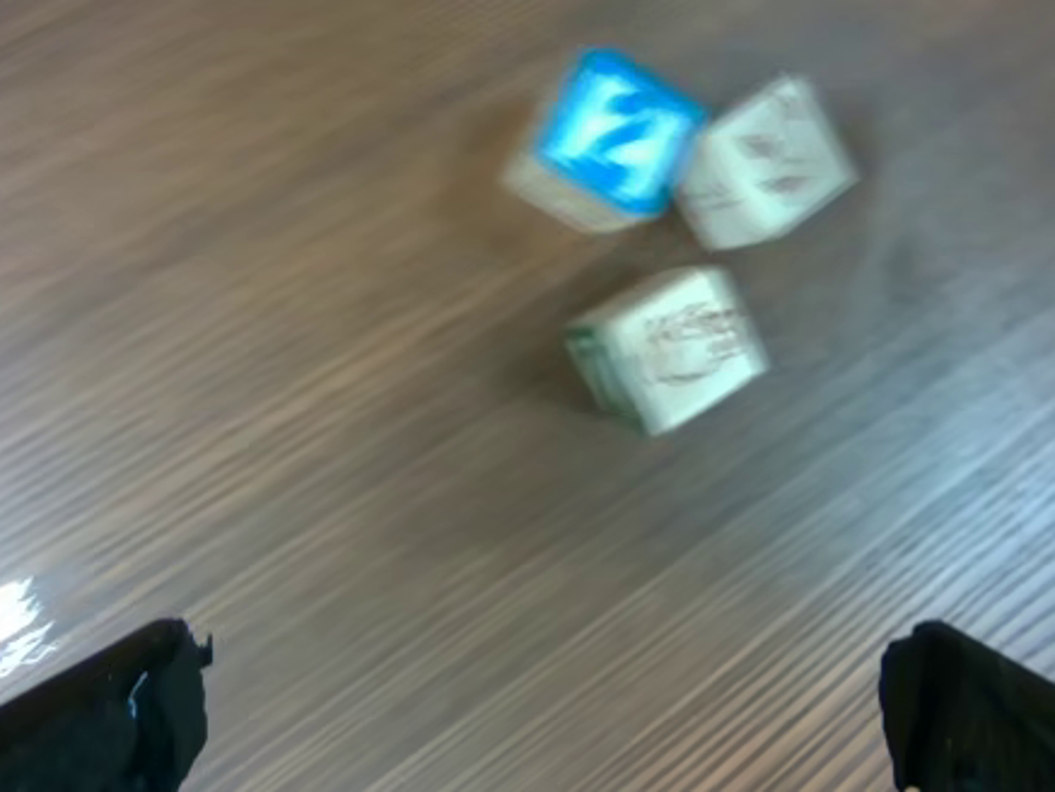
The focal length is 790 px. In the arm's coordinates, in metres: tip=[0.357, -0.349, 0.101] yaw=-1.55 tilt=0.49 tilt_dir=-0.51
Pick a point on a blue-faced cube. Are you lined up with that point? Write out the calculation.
Blue-faced cube: pixel (614, 134)
Spot straight below the gripper: (441, 500)
Error right in the image ≈ 0.034 m
Error up in the image ≈ 0.086 m
Image right, in the arm's axes = (cos(yaw), sin(yaw)) = (cos(-1.55), sin(-1.55)) = (0.021, -1.000)
Image up, in the arm's axes = (-sin(yaw), cos(yaw)) = (1.000, 0.021)
Move = error right × image right + error up × image up = 0.034 × (0.021, -1.000) + 0.086 × (1.000, 0.021) = (0.087, -0.032) m
Target = tip + move = (0.357, -0.349) + (0.087, -0.032) = (0.444, -0.381) m
Length of the move = √(0.087² + (-0.032)²) = 0.093 m
Lined up (within 0.02 m)? 0.093 ≥ 0.02, so no
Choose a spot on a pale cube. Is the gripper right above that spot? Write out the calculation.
Pale cube: pixel (766, 165)
Spot straight below the gripper: (441, 500)
Error right in the image ≈ 0.073 m
Error up in the image ≈ 0.083 m
Image right, in the arm's axes = (cos(yaw), sin(yaw)) = (cos(-1.55), sin(-1.55)) = (0.021, -1.000)
Image up, in the arm's axes = (-sin(yaw), cos(yaw)) = (1.000, 0.021)
Move = error right × image right + error up × image up = 0.073 × (0.021, -1.000) + 0.083 × (1.000, 0.021) = (0.085, -0.071) m
Target = tip + move = (0.357, -0.349) + (0.085, -0.071) = (0.442, -0.420) m
Length of the move = √(0.085² + (-0.071)²) = 0.111 m
Lined up (within 0.02 m)? 0.111 ≥ 0.02, so no
